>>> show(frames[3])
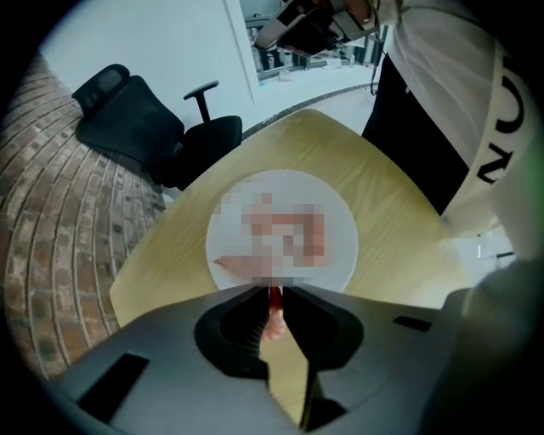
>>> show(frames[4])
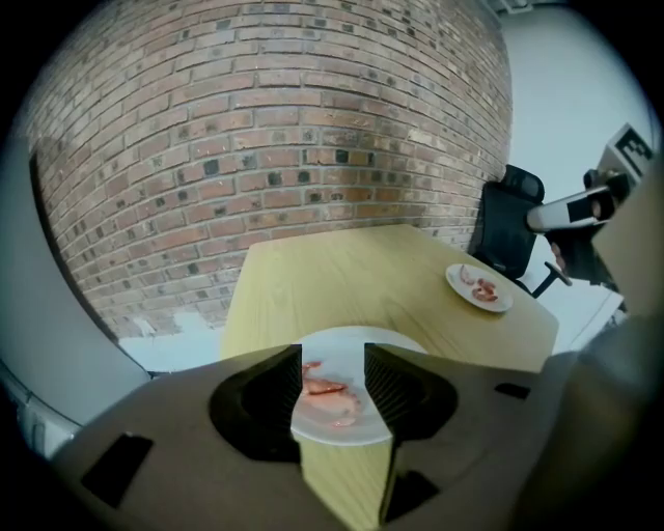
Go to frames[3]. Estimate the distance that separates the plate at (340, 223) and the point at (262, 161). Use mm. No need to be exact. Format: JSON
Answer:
{"result_mm": 126}
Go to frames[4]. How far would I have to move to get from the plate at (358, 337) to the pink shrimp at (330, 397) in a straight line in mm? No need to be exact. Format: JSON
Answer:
{"result_mm": 77}
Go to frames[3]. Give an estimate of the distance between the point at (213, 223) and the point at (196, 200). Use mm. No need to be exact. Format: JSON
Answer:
{"result_mm": 57}
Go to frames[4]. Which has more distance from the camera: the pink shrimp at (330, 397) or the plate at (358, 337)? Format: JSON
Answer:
{"result": "plate"}
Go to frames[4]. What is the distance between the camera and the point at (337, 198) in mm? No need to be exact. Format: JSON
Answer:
{"result_mm": 491}
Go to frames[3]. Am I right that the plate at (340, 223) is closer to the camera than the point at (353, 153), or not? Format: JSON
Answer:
{"result": true}
